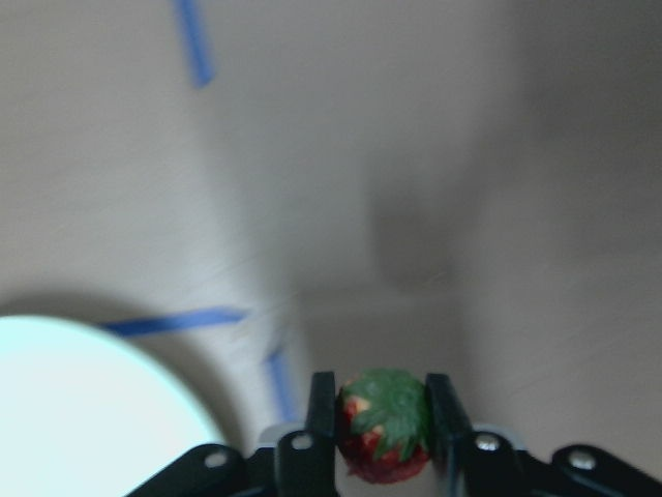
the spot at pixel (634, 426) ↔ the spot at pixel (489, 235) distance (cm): 13.3
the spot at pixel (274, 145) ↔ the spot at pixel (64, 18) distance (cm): 11.8
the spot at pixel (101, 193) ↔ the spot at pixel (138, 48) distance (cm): 7.5
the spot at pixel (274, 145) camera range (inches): 9.3
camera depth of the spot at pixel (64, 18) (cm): 23.1
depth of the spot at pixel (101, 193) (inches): 9.8
